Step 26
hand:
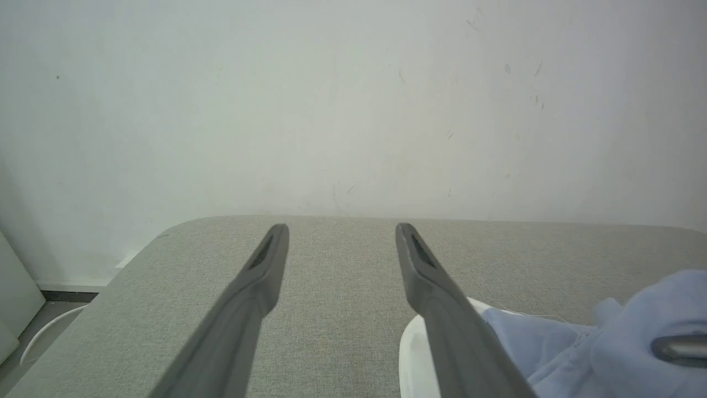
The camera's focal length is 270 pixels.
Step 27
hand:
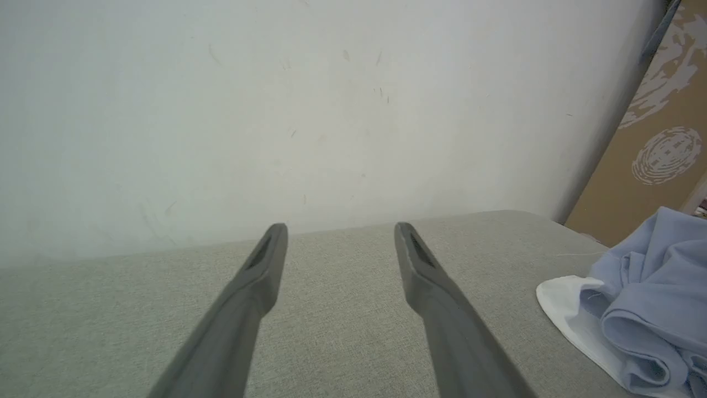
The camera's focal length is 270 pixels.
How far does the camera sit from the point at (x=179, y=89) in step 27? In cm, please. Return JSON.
{"value_cm": 37.9}
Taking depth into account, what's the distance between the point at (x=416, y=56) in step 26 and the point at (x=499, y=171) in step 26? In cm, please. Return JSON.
{"value_cm": 31.8}
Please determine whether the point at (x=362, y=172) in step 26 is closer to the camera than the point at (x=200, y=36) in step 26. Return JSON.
{"value": false}
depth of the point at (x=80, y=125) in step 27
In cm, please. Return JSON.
{"value_cm": 35.4}
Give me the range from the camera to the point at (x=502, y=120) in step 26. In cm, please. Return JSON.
{"value_cm": 55.0}
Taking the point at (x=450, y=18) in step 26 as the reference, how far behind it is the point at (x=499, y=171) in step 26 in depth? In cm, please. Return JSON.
{"value_cm": 14.8}
